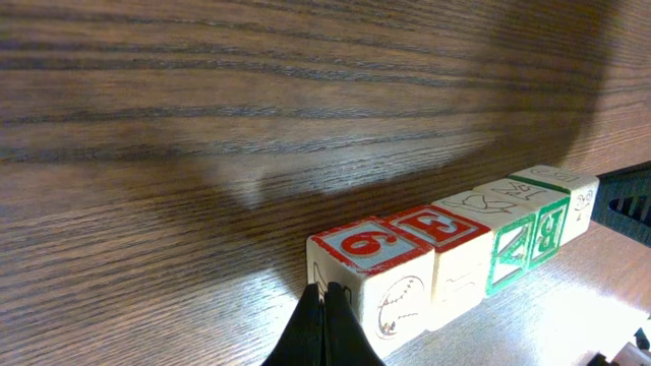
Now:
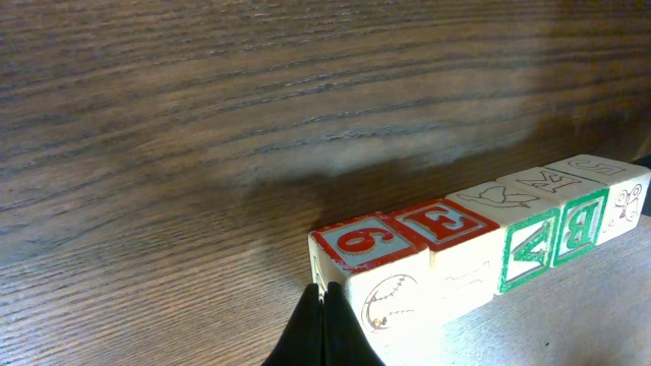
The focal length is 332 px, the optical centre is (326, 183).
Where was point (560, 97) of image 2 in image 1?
[402, 124]
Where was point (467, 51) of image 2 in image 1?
[240, 44]
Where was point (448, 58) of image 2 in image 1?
[203, 50]
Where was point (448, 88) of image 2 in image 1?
[210, 96]
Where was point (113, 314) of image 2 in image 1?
out of view
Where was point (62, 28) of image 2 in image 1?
out of view
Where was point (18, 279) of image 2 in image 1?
out of view
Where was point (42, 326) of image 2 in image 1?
out of view
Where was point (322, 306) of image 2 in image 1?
on the gripper
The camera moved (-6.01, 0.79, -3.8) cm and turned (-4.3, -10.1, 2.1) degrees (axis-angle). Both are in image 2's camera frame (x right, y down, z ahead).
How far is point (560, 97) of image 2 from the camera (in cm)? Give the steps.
Same point in image 1: (402, 124)
Lens distortion: small
Corrected for the turn = (402, 124) rotated by (4.3, 10.1, -2.1) degrees = (466, 89)
Disparity in x = 466 - 560 = -94 px
Pixels from centre = 466 - 326 = 140 px
Depth = (focal length * move right - pixels from centre * move ahead) / disparity = (332 * (-6.01) - 140 * (-3.8)) / (-94) = (-1995.32 - (-532)) / (-94) = -1463.32 / (-94) = 15.6 cm
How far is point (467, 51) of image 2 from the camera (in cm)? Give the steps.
Same point in image 1: (240, 44)
Lens distortion: small
Corrected for the turn = (240, 44) rotated by (4.3, 10.1, -2.1) degrees = (293, 21)
Disparity in x = 293 - 467 = -174 px
Pixels from centre = 293 - 326 = -33 px
Depth = (focal length * move right - pixels from centre * move ahead) / disparity = (332 * (-6.01) - (-33) * (-3.8)) / (-174) = (-1995.32 - 125.4) / (-174) = -2120.72 / (-174) = 12.2 cm
